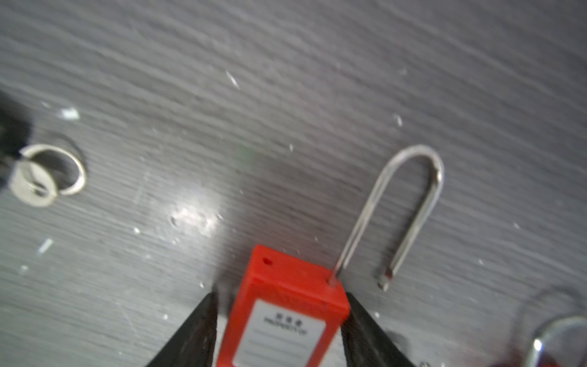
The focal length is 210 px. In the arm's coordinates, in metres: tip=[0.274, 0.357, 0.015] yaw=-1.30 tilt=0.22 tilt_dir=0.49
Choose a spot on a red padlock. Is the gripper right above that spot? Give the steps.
Red padlock: pixel (292, 307)
Spot straight below the gripper: (278, 302)
Gap right in the picture ≈ 0.006 m
Gap up in the picture ≈ 0.015 m (measured in the arm's xy plane; from this camera angle, the point appears below the landing spot)
Picture right, in the arm's axes = (cos(yaw), sin(yaw)) = (cos(-1.30), sin(-1.30)) = (0.267, -0.964)
Picture up, in the arm's axes = (-sin(yaw), cos(yaw)) = (0.964, 0.267)
Move = gap right · picture right + gap up · picture up = 0.006 · (0.267, -0.964) + 0.015 · (0.964, 0.267) = (0.016, -0.002) m
Target = tip + move = (0.274, 0.357) + (0.016, -0.002) = (0.290, 0.355) m
Length of the move = √(0.016² + (-0.002)²) = 0.016 m
Lined up (within 0.02 m)? 0.016 < 0.02, so yes
